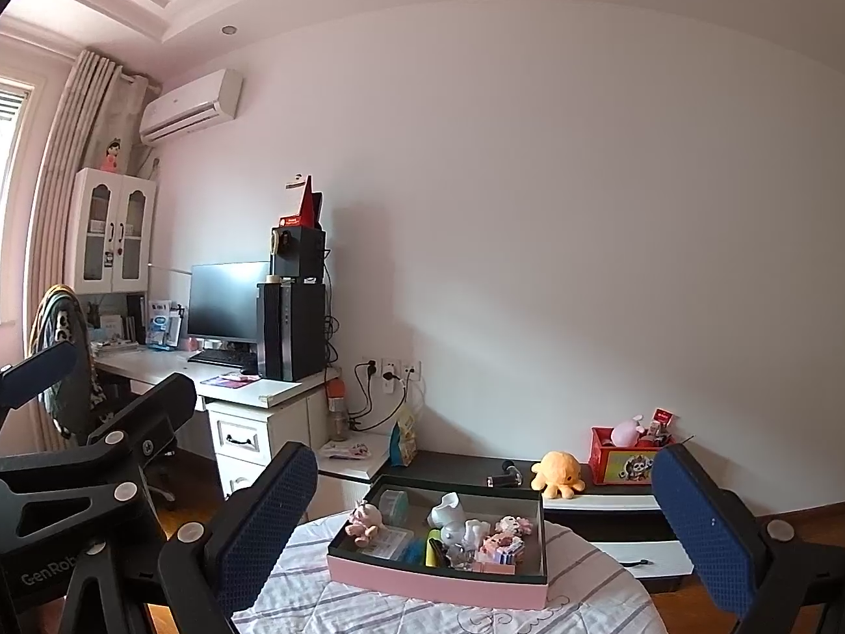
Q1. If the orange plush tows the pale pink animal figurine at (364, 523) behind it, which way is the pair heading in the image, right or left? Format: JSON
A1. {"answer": "right"}

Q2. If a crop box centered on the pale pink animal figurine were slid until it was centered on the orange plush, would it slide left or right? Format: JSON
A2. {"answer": "right"}

